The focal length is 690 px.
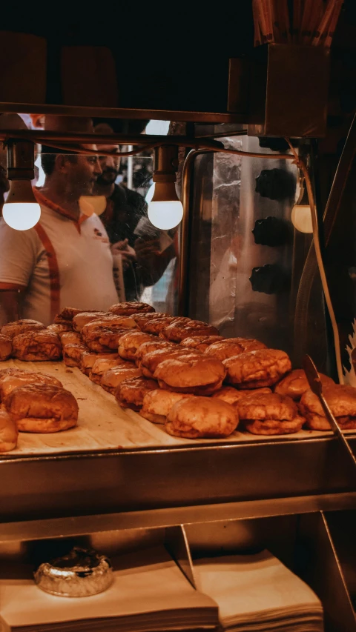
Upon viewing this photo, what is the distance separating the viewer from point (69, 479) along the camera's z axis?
2031 mm

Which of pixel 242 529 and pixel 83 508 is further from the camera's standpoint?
pixel 242 529

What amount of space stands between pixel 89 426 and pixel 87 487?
0.41 m

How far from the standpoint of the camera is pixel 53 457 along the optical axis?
79.5 inches

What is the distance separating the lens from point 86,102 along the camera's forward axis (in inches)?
92.7

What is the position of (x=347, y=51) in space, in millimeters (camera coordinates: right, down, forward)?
(785, -1226, 3184)

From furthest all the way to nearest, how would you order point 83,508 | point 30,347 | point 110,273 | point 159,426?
1. point 110,273
2. point 30,347
3. point 159,426
4. point 83,508

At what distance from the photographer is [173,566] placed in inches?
91.7

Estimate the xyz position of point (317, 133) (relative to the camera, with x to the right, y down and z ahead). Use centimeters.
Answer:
(52, -68, 256)

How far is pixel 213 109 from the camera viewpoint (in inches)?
98.9

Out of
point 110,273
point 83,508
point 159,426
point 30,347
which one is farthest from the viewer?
point 110,273

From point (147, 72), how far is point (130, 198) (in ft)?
10.1

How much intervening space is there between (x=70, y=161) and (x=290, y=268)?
1.92 metres

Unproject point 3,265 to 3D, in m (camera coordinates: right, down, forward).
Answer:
(-1.29, -0.37, 5.09)

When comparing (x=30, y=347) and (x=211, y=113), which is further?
(x=30, y=347)

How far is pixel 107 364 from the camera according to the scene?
3.19 metres

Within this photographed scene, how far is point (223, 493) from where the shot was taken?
7.21 ft

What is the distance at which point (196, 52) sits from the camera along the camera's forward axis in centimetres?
252

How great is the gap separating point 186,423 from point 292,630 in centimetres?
74

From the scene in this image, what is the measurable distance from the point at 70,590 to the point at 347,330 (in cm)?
166

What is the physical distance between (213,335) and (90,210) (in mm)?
2381

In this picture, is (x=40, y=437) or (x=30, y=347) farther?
(x=30, y=347)

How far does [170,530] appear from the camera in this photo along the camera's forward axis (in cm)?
242
